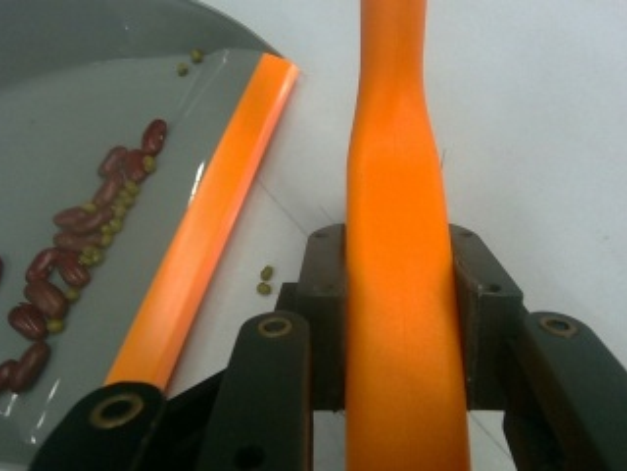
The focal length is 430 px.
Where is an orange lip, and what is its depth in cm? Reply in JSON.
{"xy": [212, 214], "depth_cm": 15.5}
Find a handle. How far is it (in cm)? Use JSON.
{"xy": [398, 197], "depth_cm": 9.7}
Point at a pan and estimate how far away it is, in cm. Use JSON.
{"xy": [26, 148], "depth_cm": 18.7}
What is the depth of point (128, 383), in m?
0.061
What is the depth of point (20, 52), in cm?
19.3
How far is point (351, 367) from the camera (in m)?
0.079
